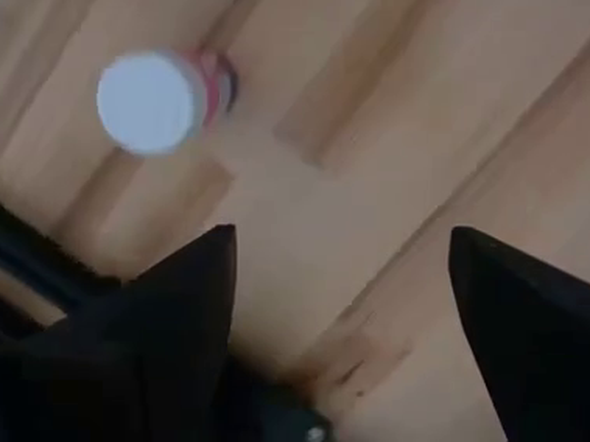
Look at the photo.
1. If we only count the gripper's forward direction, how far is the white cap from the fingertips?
0.081 m
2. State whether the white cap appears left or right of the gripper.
left
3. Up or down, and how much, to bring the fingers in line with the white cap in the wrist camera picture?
up by 0.019 m
